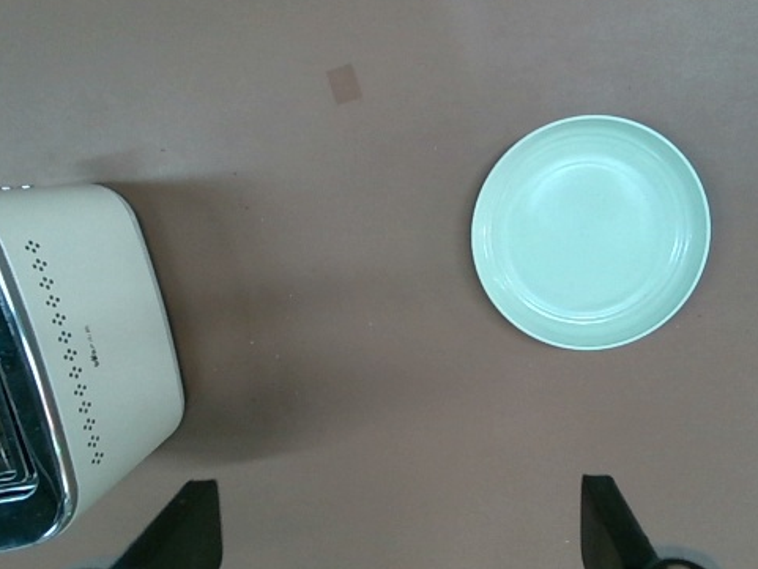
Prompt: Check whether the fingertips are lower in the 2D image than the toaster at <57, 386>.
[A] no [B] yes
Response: B

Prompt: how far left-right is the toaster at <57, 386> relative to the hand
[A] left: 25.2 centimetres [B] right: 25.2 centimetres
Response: A

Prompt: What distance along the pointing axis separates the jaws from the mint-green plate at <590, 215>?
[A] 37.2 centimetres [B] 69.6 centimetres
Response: A

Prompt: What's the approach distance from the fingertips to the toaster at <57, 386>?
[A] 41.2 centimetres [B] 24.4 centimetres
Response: B

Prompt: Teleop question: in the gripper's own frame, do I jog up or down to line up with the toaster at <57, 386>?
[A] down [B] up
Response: A

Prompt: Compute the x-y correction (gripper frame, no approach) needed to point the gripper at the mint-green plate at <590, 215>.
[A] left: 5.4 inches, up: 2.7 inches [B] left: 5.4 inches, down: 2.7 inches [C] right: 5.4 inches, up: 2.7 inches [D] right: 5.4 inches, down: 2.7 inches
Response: C

